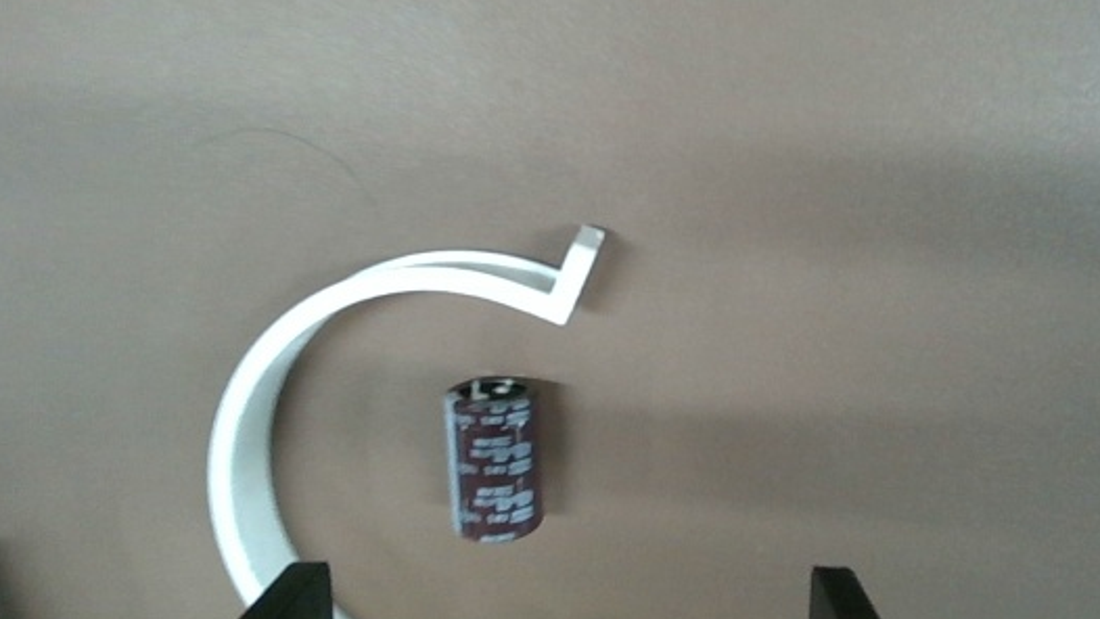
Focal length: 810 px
From where the picture was taken, the dark electrolytic capacitor is about 24.6 cm away.
Judging from the image, the dark electrolytic capacitor is about 5.1 cm long.
The estimated width of the dark electrolytic capacitor is 2.6 cm.
